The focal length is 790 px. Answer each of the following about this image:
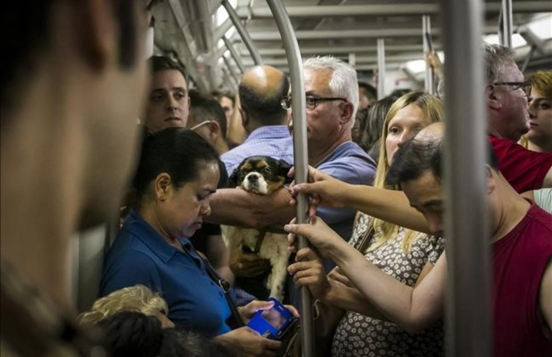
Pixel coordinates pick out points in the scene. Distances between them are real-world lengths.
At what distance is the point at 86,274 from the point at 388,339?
78cm

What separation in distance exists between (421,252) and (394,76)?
867 cm

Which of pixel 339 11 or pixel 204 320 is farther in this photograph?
pixel 339 11

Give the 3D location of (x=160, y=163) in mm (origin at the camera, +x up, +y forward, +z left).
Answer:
(39, 2068, 304)

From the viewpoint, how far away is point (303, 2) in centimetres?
555

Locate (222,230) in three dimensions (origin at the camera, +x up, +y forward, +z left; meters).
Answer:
(-0.19, 2.92, 0.20)

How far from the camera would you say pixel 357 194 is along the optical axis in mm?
1981

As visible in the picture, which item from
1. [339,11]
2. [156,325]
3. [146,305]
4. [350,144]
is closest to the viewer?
[156,325]

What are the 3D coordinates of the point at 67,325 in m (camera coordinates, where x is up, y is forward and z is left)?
(-0.10, 0.55, 0.15)

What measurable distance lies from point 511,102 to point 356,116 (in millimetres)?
1649

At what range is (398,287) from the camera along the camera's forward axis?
6.15 feet

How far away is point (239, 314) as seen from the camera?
2.09m

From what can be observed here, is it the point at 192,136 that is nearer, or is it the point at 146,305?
the point at 146,305

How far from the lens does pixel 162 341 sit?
1405 mm

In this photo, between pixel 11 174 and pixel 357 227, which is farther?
pixel 357 227

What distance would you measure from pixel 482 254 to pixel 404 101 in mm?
1697

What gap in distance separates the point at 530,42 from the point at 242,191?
17.8 ft

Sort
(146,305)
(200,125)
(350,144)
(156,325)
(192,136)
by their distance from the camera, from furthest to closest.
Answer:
(200,125)
(350,144)
(192,136)
(146,305)
(156,325)

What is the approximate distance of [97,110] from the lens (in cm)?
61

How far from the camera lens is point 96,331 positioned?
0.72 meters

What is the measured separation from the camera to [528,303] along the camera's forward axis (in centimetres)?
158

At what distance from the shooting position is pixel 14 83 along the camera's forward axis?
585 millimetres

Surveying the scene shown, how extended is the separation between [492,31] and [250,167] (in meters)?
4.70
